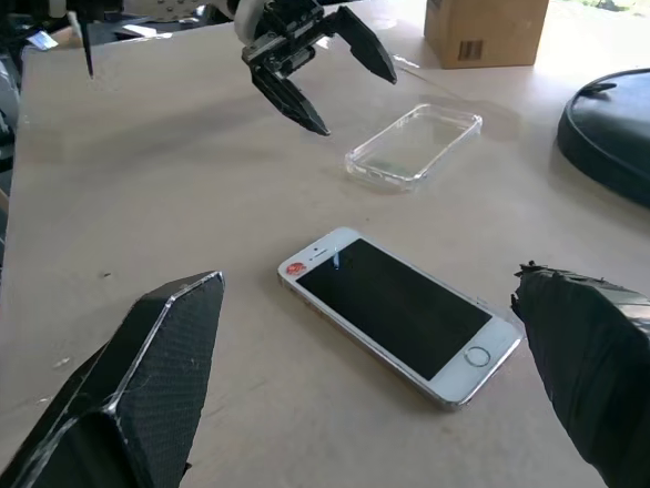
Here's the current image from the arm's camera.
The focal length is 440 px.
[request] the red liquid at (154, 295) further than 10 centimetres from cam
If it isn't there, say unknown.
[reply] unknown
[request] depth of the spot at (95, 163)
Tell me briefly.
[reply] Maybe 35.5 centimetres.
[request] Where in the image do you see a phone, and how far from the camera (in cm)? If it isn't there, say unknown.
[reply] (402, 315), 21.2 centimetres
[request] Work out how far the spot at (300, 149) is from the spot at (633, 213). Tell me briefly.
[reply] I'd say 23.5 centimetres.
